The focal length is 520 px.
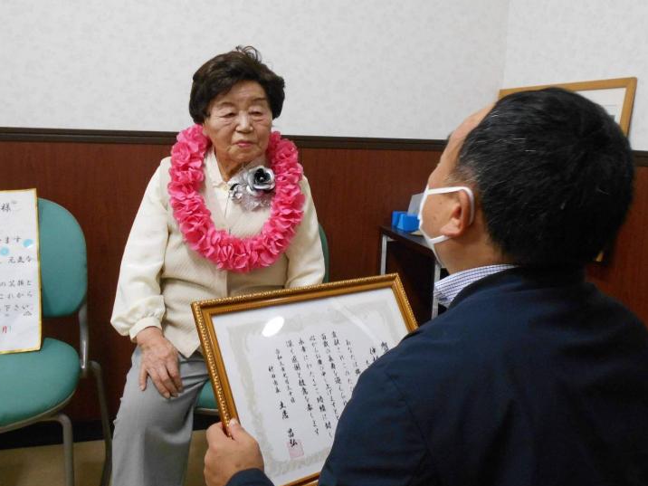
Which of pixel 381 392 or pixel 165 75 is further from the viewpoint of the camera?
pixel 165 75

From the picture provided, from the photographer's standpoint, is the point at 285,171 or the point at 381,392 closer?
the point at 381,392

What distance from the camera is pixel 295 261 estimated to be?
1.53 metres

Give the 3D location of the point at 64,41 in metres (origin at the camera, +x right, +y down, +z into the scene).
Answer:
(-0.88, -0.69, 1.76)

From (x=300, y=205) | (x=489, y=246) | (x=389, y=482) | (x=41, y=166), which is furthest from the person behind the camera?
(x=41, y=166)

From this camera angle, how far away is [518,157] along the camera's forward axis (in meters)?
0.58

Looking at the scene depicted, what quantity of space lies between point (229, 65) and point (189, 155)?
0.89ft

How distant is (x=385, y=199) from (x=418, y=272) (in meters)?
0.38

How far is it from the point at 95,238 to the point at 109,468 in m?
0.81

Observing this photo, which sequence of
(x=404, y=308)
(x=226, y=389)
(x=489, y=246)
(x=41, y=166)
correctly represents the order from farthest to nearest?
1. (x=41, y=166)
2. (x=404, y=308)
3. (x=226, y=389)
4. (x=489, y=246)

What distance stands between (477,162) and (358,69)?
156cm

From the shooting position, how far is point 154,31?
72.0 inches

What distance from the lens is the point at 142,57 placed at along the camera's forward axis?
184cm

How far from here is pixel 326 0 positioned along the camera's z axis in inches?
77.6

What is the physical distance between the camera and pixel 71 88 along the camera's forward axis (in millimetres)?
1801

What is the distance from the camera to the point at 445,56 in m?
2.17

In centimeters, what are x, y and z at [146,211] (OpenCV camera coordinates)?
(-50, -9, 146)

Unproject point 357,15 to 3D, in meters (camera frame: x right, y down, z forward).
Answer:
(0.13, -0.89, 2.02)

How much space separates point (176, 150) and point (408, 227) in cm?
99

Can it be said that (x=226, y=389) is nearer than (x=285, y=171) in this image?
Yes

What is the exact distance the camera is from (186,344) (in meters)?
1.41

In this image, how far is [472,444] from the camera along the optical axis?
54 cm

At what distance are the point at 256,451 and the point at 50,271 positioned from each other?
1.09 metres
